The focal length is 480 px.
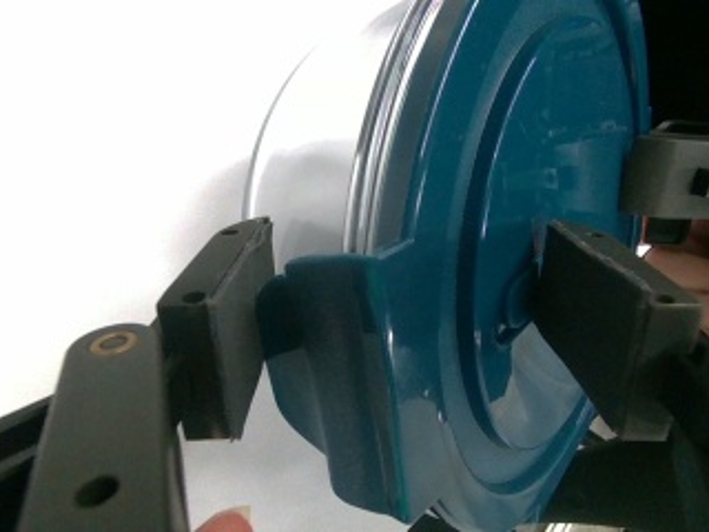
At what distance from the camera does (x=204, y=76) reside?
0.16 m

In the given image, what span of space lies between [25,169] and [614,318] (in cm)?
13.8

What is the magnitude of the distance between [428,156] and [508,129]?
2.3 cm

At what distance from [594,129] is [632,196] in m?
0.03

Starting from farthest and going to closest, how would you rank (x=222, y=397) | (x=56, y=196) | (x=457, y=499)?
(x=56, y=196) → (x=457, y=499) → (x=222, y=397)

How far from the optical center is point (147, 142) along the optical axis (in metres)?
0.15

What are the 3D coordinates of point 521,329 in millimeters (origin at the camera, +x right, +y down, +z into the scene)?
(39, 15, 111)

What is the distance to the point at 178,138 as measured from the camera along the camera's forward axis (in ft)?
0.50

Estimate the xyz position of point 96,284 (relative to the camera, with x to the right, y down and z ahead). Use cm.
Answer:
(-6.7, 0.5, 12.7)

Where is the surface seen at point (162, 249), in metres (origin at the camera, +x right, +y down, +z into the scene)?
(-0.055, -0.005, 0.141)

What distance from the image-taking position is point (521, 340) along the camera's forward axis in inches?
4.52

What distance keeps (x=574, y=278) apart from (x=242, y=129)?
0.12 meters

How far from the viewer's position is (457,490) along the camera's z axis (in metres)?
0.10

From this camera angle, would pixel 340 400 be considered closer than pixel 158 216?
Yes

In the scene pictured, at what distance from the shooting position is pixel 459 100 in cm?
8.0

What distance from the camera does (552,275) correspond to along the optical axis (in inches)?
3.99

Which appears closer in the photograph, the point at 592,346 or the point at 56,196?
the point at 592,346

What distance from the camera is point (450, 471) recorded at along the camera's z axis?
9.7 centimetres

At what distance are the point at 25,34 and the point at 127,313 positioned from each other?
0.08 meters

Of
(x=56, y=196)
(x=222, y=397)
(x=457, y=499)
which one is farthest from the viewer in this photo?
(x=56, y=196)

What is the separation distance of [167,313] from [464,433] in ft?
0.21

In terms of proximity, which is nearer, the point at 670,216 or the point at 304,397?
the point at 304,397

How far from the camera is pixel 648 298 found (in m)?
0.07
